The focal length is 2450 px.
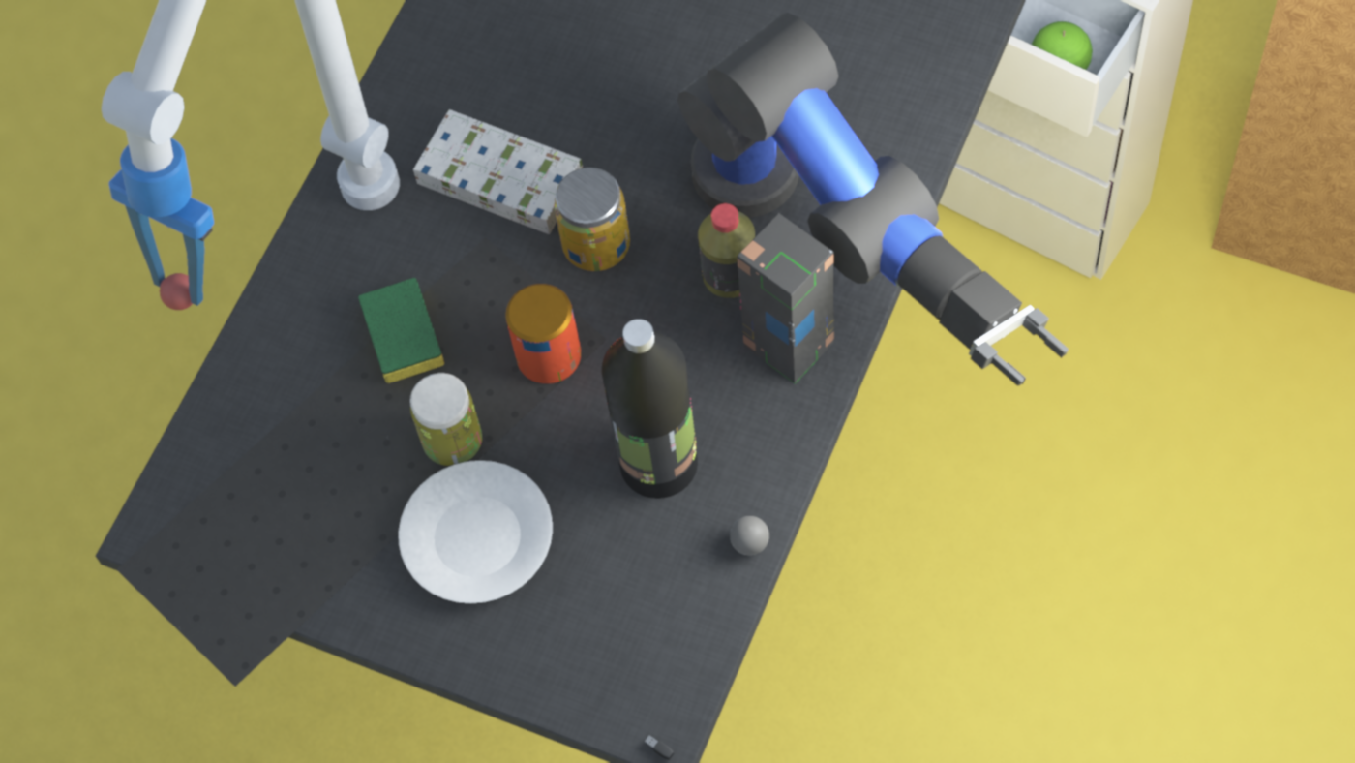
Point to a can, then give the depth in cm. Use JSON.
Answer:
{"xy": [543, 333], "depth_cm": 270.5}

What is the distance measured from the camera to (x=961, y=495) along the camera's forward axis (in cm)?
362.1

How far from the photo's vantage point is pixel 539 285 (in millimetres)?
2733

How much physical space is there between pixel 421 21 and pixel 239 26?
113.1 centimetres

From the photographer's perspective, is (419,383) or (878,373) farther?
(878,373)

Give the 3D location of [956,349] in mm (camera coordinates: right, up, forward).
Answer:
(425, 49, 3731)

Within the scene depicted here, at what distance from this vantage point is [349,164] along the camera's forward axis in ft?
9.366

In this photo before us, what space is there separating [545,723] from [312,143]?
1611 mm

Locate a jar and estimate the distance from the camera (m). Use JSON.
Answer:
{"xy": [591, 219], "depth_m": 2.765}

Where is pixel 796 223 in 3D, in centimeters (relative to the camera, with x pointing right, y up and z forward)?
(13.9, 18.6, 287.7)

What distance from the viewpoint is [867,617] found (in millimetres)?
3543

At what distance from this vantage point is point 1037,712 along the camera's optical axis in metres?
3.463

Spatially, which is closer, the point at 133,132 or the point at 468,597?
the point at 133,132

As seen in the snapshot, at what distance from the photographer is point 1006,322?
102.43 inches

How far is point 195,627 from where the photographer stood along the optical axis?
2690 mm

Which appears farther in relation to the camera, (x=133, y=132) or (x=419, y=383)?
(x=419, y=383)

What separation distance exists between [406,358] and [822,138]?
1.786 ft

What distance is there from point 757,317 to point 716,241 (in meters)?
0.103

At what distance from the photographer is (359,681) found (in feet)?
11.634
